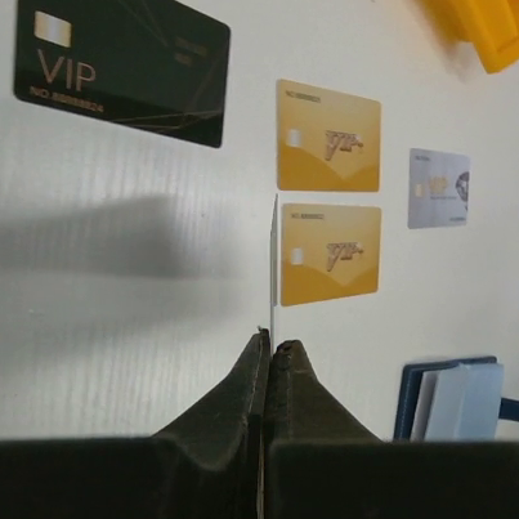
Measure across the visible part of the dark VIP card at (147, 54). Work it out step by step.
Real size ~ 8.3 cm
Edges: (17, 23), (226, 74)
Apparent size = sqrt((226 - 17)**2 + (74 - 23)**2) = 215 px
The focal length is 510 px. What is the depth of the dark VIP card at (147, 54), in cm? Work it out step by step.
Distance = focal length * real size / apparent size = 510 * 8.3 / 215 = 19.7 cm
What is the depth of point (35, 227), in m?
0.17
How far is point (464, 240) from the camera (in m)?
0.40
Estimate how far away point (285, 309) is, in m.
0.27
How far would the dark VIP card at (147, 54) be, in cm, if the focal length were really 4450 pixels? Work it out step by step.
Distance = focal length * real size / apparent size = 4450 * 8.3 / 215 = 171.8 cm
